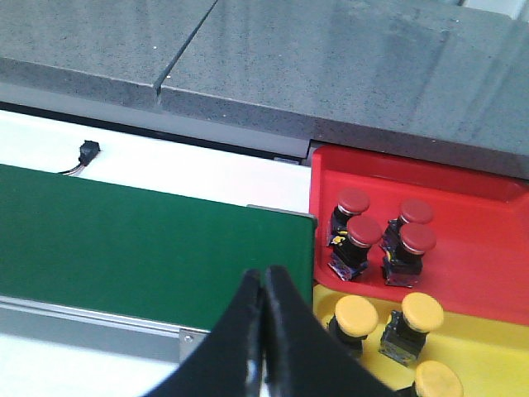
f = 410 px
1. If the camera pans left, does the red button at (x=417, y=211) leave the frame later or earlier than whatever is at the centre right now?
earlier
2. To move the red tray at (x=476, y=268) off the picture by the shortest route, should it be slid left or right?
right
